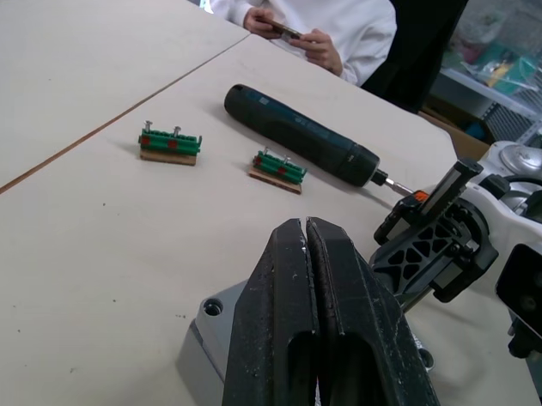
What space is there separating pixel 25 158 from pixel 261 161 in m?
0.172

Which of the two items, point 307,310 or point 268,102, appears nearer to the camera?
point 307,310

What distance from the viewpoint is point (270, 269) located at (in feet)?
0.243

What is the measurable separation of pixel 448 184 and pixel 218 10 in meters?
0.900

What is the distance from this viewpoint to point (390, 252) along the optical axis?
0.169 m

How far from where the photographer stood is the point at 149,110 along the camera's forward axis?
0.307 m

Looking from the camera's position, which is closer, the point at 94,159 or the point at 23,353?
the point at 23,353

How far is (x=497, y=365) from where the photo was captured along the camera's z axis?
25.3 centimetres

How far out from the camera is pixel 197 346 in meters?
0.176

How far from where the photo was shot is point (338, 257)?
0.073m

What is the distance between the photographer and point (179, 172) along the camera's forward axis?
26.4 centimetres

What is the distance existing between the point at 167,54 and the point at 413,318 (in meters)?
0.380

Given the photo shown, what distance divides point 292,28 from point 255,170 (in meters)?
0.701

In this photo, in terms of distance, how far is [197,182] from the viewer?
26.4 centimetres

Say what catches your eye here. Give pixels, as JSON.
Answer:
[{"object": "person", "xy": [331, 32]}]

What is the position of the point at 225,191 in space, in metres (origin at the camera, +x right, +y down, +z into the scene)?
(-0.036, -0.009, 0.269)

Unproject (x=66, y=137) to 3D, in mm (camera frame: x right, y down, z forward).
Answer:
(-150, -48, 245)

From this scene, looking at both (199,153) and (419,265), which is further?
(199,153)
